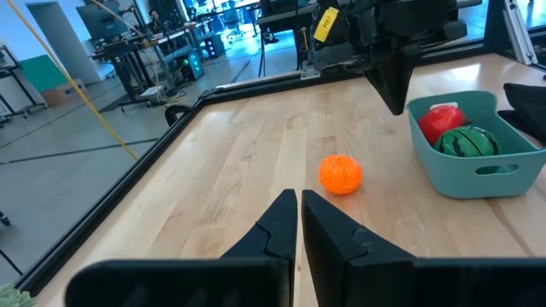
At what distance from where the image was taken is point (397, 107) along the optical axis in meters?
0.354

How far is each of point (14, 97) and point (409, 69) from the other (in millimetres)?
6917

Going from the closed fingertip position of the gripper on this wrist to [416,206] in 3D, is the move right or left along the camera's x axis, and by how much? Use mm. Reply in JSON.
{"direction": "right", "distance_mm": 145}

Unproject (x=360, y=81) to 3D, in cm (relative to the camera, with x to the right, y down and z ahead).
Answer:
(20.6, -18.1, 66.7)

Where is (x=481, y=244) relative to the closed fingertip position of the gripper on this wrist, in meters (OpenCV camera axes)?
(0.176, 0.061, 0.137)

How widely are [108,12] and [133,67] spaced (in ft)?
2.736

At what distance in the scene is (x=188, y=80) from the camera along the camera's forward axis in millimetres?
4396

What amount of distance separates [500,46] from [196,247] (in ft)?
2.439

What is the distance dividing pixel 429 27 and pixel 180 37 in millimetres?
4600

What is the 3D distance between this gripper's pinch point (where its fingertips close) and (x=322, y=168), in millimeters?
237

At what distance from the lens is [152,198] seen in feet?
1.438

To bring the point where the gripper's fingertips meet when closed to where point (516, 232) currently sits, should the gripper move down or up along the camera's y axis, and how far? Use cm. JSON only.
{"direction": "down", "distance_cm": 5.0}

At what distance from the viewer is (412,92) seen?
1.789 ft

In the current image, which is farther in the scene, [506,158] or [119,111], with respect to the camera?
[119,111]

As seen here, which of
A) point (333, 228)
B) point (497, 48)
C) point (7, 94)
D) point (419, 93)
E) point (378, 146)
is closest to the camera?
point (333, 228)

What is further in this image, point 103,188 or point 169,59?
point 169,59

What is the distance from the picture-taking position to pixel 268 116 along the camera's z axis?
618mm

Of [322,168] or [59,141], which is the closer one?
[322,168]

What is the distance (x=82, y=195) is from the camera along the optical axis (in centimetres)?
234.0

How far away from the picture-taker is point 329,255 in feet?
0.230

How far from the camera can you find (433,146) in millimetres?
330

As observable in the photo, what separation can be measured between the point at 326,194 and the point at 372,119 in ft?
0.679

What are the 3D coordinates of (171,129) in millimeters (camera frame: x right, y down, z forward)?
(-244, -63, 646)

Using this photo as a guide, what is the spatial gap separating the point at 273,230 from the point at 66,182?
10.696 feet

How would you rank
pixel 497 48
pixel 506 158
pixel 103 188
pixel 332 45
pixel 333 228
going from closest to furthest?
pixel 333 228
pixel 506 158
pixel 332 45
pixel 497 48
pixel 103 188

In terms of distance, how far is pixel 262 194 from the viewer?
1.256 ft

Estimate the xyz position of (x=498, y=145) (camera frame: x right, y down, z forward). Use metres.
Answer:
(0.229, -0.011, 0.280)
